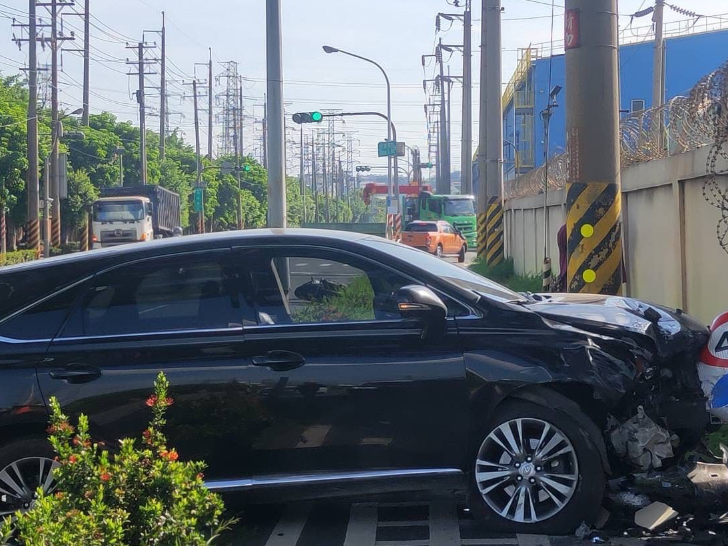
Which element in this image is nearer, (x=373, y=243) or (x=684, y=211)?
(x=373, y=243)

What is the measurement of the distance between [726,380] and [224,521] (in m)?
2.83

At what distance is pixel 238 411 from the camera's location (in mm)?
5866

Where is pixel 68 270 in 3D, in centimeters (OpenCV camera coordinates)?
(-167, -1, 614)

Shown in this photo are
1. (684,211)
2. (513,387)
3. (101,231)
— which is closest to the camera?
(513,387)

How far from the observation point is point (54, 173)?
143 feet

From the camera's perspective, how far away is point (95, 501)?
4813mm

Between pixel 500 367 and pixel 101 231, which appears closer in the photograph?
pixel 500 367

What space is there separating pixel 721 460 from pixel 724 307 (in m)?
2.84

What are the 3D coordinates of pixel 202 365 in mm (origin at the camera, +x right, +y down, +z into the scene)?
(-875, 501, 5913)

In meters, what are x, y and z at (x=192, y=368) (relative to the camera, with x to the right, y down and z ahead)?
(-0.93, 0.52, 5.91)

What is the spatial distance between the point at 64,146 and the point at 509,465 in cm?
4906

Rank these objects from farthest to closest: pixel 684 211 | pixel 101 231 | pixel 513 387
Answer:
pixel 101 231 > pixel 684 211 > pixel 513 387

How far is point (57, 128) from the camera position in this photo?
46142 millimetres

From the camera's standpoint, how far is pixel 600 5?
8682 millimetres

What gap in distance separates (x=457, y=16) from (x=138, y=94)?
31.2m

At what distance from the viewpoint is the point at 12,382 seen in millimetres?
5841

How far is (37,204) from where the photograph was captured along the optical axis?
45.5 meters

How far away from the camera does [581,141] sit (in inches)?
348

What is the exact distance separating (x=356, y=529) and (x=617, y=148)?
4211 mm

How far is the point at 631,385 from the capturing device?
5882 millimetres

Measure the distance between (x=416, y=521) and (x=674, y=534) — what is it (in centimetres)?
145

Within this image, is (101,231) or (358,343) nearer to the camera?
(358,343)
